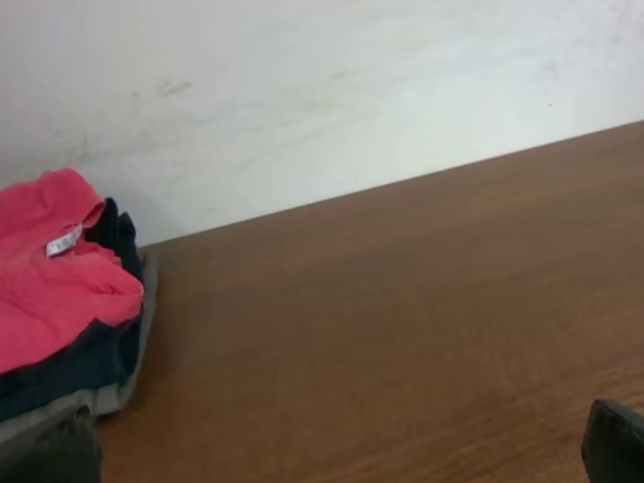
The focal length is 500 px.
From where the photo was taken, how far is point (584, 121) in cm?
65.4

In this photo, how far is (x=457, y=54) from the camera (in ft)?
1.932

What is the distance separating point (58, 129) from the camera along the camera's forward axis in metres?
0.556

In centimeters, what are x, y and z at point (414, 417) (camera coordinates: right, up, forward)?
(5.8, -11.0, 31.1)

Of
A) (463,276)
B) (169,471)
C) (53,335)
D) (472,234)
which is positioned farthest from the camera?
(472,234)

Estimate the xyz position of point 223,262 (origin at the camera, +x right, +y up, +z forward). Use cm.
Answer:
(-10.6, -2.3, 55.0)

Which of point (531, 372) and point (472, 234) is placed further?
point (472, 234)

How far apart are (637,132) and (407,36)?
0.334 metres

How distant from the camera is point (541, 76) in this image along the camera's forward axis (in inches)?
24.29

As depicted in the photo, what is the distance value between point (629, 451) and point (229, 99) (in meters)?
0.552

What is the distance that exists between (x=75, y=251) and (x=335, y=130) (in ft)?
1.038

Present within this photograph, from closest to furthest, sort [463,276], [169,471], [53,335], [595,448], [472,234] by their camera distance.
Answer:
[595,448], [169,471], [53,335], [463,276], [472,234]

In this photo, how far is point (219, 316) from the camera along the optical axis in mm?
459

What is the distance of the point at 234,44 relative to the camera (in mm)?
546

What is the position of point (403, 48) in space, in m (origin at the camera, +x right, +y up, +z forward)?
(0.094, 0.221, 0.576)

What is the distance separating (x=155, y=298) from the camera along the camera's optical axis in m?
0.507

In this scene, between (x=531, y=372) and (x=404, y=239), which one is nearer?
(x=531, y=372)

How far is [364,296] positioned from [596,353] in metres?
0.187

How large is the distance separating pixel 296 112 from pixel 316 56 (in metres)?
0.066

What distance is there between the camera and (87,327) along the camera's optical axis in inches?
14.82

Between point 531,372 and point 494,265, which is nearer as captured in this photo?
point 531,372

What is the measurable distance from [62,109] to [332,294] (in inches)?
13.95

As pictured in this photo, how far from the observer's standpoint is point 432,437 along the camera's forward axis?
295mm
